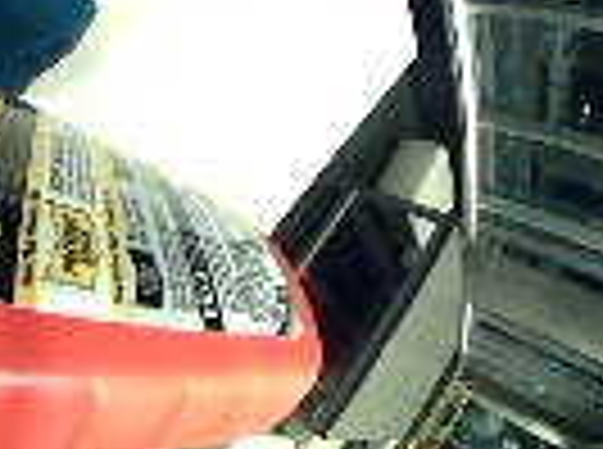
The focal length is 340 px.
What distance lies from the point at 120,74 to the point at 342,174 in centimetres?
140.3

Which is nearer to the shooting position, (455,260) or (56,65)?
(56,65)

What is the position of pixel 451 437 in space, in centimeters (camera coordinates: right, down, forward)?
(213.9, 299.6, 403.3)

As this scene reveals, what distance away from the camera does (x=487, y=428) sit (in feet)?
12.569

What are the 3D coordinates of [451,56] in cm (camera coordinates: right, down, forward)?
(86.0, -98.2, 177.4)

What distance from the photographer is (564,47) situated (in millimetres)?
1976

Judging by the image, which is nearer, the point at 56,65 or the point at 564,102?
the point at 56,65

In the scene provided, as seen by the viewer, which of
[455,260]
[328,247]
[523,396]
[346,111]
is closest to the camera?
[346,111]

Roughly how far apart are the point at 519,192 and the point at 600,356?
1.660 meters

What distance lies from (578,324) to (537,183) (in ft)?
4.531

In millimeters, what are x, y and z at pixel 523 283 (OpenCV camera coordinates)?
(2086, 526, 2808)

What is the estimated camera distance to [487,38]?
196.7 centimetres

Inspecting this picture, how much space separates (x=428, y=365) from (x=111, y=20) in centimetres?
194.6

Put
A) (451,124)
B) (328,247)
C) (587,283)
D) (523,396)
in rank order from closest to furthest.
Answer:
(328,247) → (451,124) → (587,283) → (523,396)

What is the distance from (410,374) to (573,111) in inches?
100.28

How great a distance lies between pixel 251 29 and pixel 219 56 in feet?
0.189

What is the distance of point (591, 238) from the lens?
2034mm

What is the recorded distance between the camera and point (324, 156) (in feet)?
1.794

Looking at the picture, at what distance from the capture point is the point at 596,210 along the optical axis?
2.577 meters

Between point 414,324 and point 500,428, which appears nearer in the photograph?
point 414,324

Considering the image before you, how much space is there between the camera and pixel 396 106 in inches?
71.58

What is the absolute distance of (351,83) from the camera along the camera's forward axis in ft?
1.778

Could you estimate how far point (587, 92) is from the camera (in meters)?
2.117
